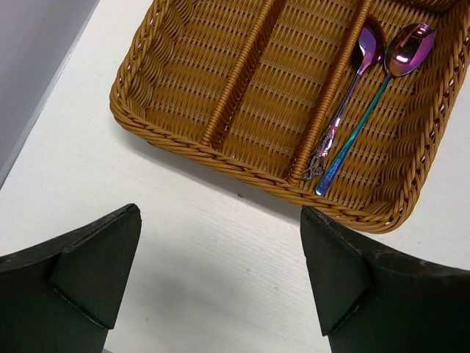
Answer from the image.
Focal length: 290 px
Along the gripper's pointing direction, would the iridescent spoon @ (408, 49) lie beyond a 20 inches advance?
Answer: Nope.
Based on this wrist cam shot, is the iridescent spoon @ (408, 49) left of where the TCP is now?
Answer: Nope.
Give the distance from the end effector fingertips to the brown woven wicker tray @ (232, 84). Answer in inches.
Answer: 6 inches.
